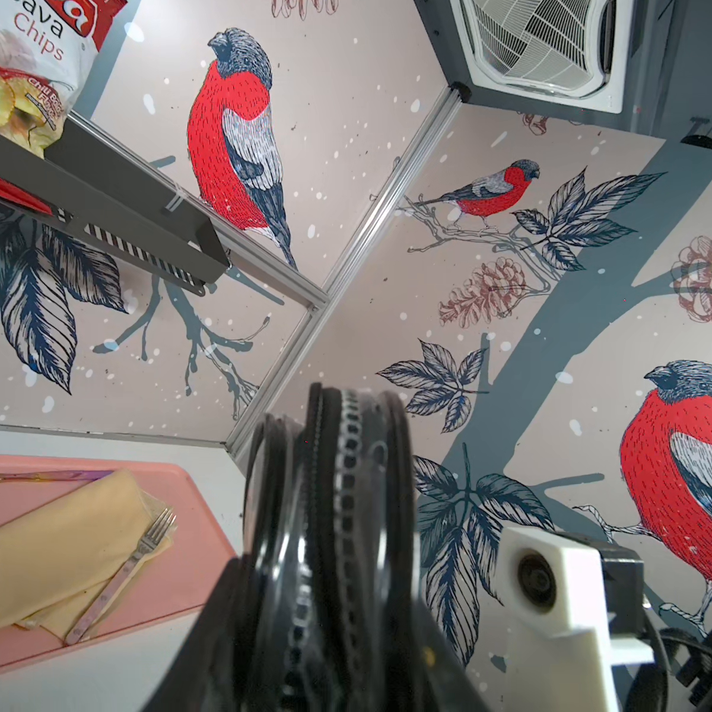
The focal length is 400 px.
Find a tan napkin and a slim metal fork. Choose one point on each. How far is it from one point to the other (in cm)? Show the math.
Tan napkin: pixel (49, 559), depth ~ 45.7 cm
Slim metal fork: pixel (156, 532), depth ~ 58.3 cm
Gap across the image ~ 7.8 cm
Depth gap = 58.3 - 45.7 = 12.6 cm
Straight-line distance = sqrt(gap across the image**2 + depth gap**2) = sqrt(7.8**2 + 12.6**2) = 14.8 cm
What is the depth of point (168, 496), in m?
0.69
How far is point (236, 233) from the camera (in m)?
0.69
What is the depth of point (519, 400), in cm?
70.0
